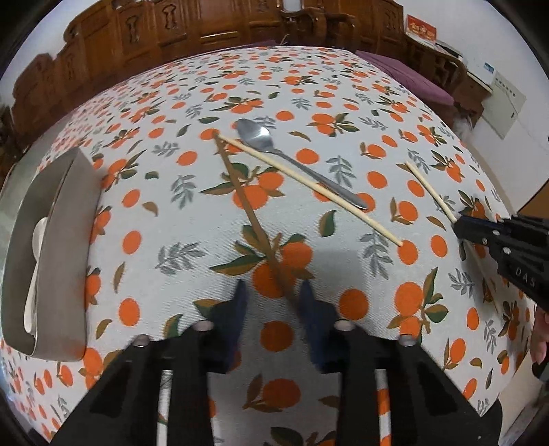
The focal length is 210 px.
Q1. Next, the distance between the table near (343, 69) and the dark brown chopstick near (247, 209). In centimeters, please. Round it. Answer in JSON.
A1. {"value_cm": 40}

Q2. From the metal spoon near (294, 161), how far is pixel (410, 249) (centimeters)? Round it. Answer in JSON.
A2. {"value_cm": 12}

Q3. Depth to the metal spoon near (294, 161), please. In centimeters, please. Round it. Answer in JSON.
A3. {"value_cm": 18}

Q4. Is the dark brown chopstick near (247, 209) located more distant from the camera compared to the table near (343, 69)? Answer in JSON.
A4. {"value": false}

Q5. Quick one: pixel (206, 179) or pixel (299, 126), which is farther out from the camera? Answer in JSON.
A5. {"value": "pixel (299, 126)"}

Q6. Depth comparison between pixel (410, 249) and pixel (394, 330): which is farther? Answer in JSON.
A6. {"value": "pixel (410, 249)"}

Q7. What's the depth to pixel (317, 327) (centimeters)? Round it. Answer in JSON.
A7. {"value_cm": 8}

